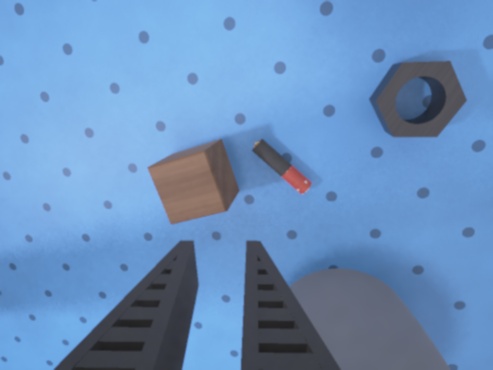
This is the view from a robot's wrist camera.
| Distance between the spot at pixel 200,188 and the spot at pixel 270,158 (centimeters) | 4.9 |
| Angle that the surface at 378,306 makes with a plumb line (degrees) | 7 |
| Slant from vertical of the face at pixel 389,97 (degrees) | 90 |
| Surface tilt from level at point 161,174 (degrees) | 0 |
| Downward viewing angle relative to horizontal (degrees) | 69 |
